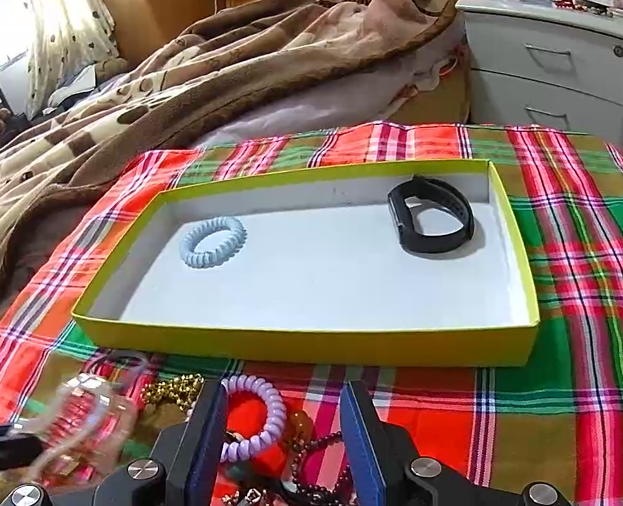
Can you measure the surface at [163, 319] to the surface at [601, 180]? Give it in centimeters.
Roughly 36.5 centimeters.
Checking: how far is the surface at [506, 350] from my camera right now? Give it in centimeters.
Roughly 16.9 centimeters.
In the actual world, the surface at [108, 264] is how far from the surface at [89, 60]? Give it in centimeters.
Roughly 253.4 centimeters.
